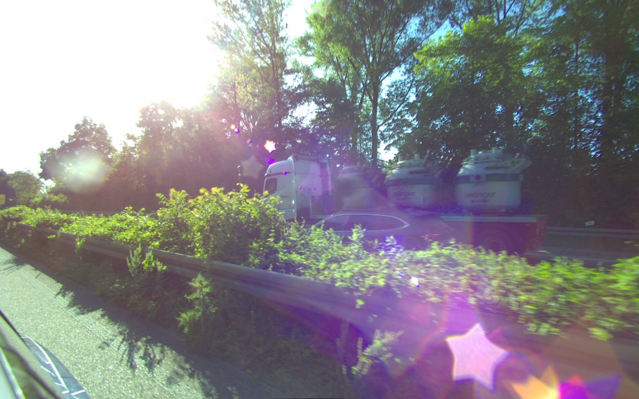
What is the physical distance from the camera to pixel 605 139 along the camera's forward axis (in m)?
18.0

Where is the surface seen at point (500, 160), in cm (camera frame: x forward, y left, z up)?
(1073, -601, 120)

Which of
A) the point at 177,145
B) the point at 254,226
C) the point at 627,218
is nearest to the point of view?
the point at 254,226

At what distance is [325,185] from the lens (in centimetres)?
1319

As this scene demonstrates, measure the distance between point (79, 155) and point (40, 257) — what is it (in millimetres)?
64880

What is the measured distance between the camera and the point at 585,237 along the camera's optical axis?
26.8 feet

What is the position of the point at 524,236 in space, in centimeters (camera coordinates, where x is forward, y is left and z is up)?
(569, -360, -64)

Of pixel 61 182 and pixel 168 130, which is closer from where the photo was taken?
pixel 168 130

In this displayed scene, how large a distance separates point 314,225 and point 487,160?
294 inches

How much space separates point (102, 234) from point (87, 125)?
67.9m

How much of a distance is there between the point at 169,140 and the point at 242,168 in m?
16.0

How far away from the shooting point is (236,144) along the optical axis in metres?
36.2

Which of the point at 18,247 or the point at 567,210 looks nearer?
the point at 567,210

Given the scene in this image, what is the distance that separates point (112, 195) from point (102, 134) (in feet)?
67.4

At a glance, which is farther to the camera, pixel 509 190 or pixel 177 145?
pixel 177 145

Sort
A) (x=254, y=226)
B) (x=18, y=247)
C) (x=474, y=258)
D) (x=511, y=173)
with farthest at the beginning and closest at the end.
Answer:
(x=18, y=247) > (x=511, y=173) > (x=474, y=258) > (x=254, y=226)

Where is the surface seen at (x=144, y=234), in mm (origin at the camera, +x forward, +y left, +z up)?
(6147, 3144, -645)

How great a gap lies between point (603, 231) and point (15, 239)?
1928cm

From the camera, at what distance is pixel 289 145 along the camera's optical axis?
36.2 metres

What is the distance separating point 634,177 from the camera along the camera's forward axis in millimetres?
13147

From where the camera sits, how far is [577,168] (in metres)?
8.59

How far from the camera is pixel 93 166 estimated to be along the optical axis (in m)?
58.5

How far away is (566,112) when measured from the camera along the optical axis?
19.1 m
